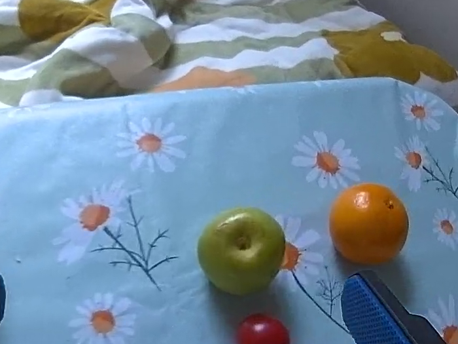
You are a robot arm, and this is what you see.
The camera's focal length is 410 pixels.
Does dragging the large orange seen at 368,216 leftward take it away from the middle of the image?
no
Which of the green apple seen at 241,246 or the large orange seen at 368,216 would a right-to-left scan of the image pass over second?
the green apple
